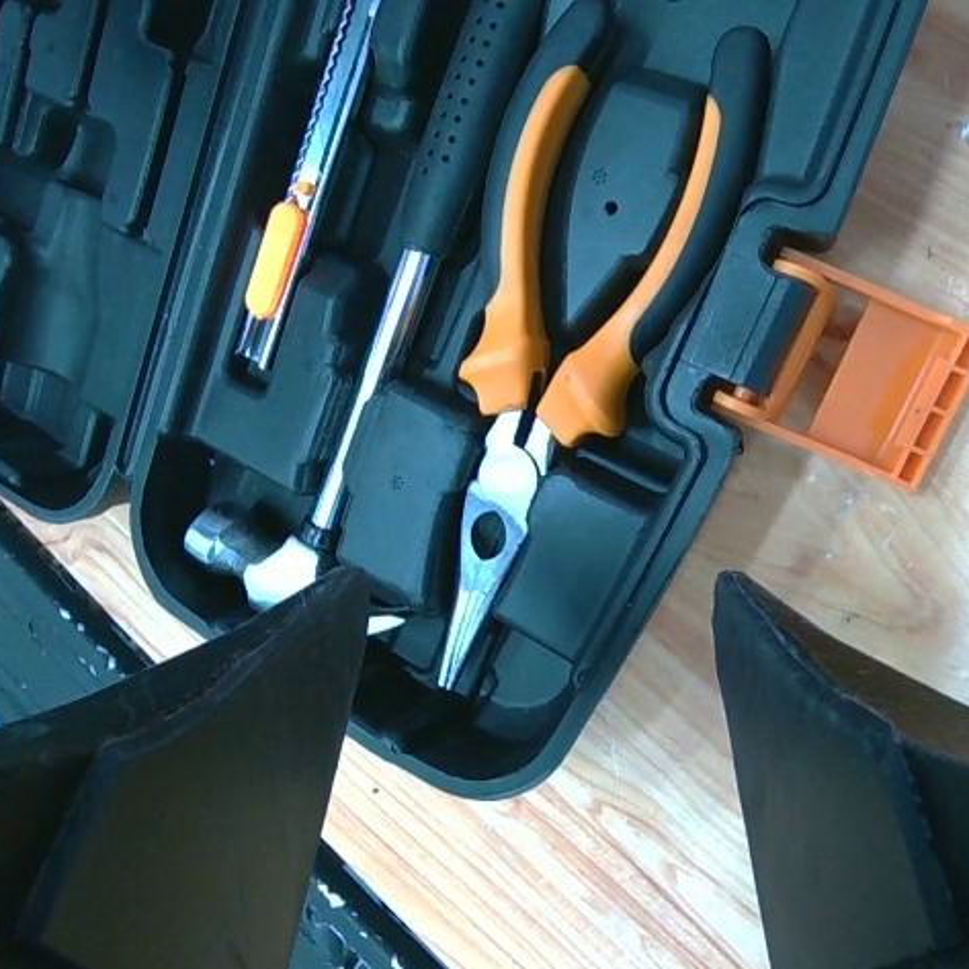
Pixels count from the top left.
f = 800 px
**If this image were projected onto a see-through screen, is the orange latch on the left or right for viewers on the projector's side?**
right

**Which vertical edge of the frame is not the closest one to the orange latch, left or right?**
left

